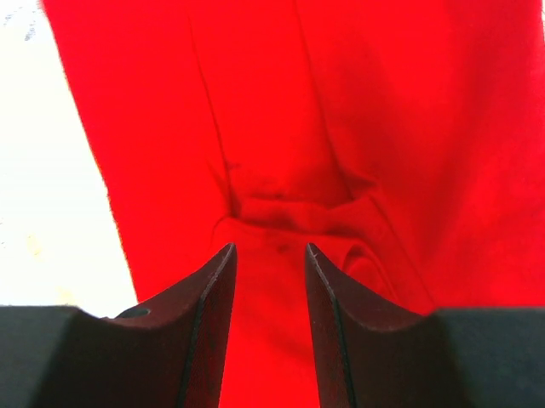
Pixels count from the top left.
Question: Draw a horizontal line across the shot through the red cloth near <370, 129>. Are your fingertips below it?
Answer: Yes.

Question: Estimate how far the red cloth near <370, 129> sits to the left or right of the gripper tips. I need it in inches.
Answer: The sideways correction needed to align the end effector with the red cloth near <370, 129> is 2.0 in to the right.

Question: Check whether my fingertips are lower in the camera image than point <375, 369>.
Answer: No.

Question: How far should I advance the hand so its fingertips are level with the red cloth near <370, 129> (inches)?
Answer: Along the tool axis, the red cloth near <370, 129> sits beyond the tool tip by 2.2 in.

